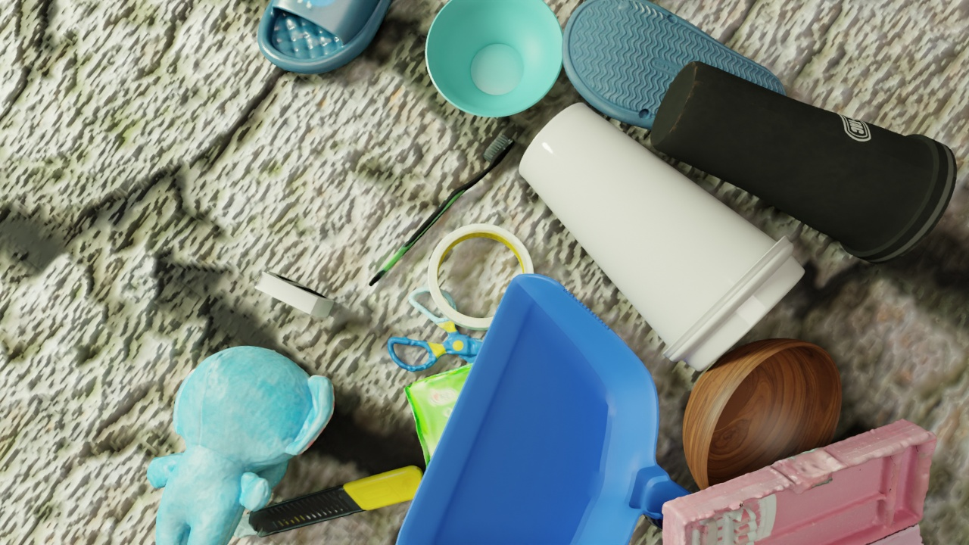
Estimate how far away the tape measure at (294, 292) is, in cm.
61.3
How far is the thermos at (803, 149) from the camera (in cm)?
55.0
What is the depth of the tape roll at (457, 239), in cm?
61.8
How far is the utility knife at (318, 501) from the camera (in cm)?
61.5
